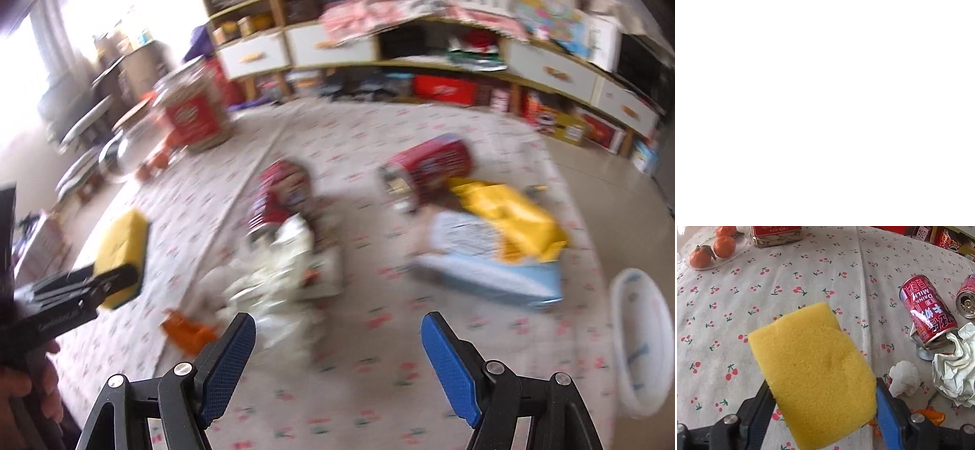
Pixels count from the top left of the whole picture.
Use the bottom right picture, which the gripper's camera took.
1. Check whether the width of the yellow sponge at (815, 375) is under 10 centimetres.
Yes
